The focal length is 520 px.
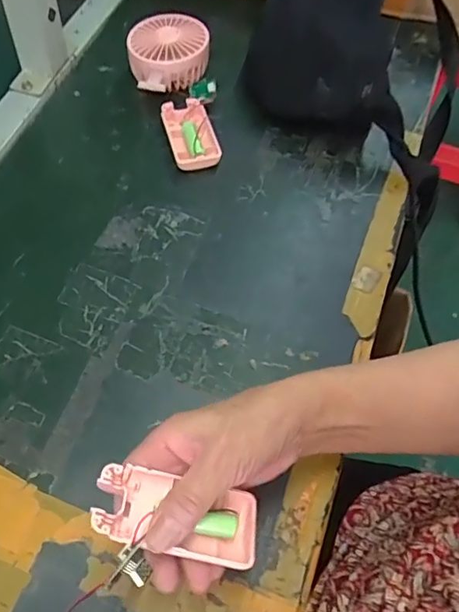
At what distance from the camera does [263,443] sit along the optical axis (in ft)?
0.956

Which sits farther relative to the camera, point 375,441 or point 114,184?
point 114,184

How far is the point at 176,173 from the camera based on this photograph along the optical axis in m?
0.536

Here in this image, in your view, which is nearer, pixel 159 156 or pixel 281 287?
pixel 281 287

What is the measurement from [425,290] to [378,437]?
44.57 inches

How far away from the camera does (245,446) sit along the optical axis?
0.284 meters

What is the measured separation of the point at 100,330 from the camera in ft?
1.405

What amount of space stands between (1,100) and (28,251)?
0.218 m

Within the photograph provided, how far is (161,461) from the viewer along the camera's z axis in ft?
0.984

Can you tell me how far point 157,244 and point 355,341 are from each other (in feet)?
0.636

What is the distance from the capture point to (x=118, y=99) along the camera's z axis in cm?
59.9

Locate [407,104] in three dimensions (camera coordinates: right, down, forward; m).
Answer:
(0.200, -0.228, 0.651)

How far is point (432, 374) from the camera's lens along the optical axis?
337 millimetres

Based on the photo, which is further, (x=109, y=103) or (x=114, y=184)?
(x=109, y=103)

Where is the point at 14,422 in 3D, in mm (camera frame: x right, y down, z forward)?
(-164, 89, 377)

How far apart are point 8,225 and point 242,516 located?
1.162 feet

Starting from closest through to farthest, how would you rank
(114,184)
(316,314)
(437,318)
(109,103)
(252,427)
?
(252,427)
(316,314)
(114,184)
(109,103)
(437,318)

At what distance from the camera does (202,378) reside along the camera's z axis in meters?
0.405

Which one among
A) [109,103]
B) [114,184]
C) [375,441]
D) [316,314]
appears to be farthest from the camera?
[109,103]

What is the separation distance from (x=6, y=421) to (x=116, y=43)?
0.493 meters

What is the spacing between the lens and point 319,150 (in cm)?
55.5

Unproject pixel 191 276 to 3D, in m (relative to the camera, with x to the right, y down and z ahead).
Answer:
(-0.035, -0.025, 0.463)

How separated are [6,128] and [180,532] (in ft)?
1.540
